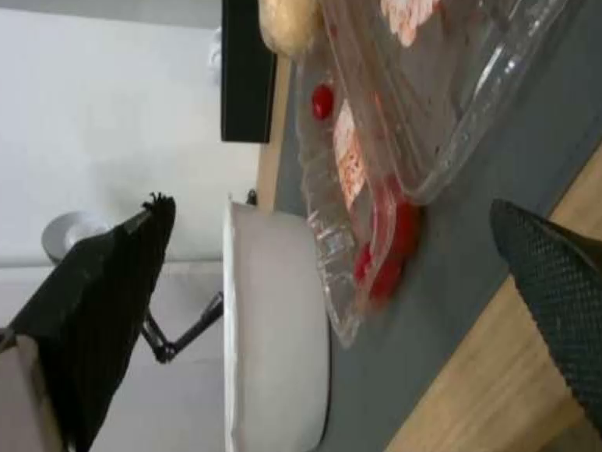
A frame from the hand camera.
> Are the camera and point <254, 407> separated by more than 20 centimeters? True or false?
true
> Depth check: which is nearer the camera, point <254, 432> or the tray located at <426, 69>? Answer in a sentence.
Comparing point <254, 432> and the tray located at <426, 69>, the smaller distance from the camera belongs to the tray located at <426, 69>.
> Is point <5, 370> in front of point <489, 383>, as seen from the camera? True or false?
true
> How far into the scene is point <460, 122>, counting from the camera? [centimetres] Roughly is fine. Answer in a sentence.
From the lens, point <460, 122> is about 18 centimeters away.
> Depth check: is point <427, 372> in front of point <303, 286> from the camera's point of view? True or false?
true
